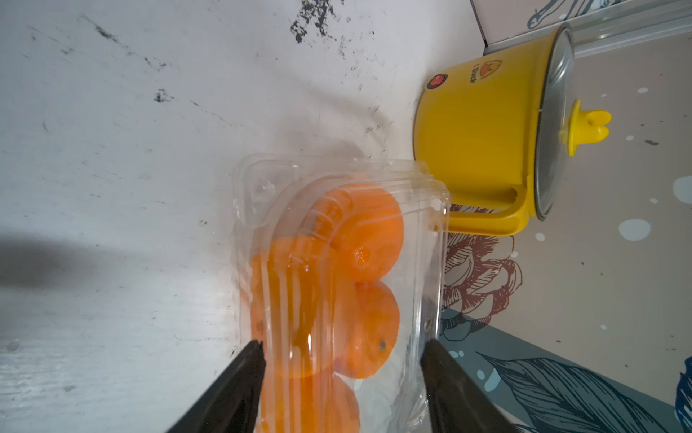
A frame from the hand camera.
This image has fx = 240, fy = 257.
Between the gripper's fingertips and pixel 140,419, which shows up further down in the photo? Pixel 140,419 is further down in the photo.
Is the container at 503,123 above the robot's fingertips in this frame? Yes.
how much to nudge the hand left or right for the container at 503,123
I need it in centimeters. 13.5 cm right, approximately.
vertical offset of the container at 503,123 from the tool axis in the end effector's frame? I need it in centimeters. The gripper should go 5.9 cm up.
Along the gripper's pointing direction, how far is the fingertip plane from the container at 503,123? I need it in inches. Approx. 6.2 in.
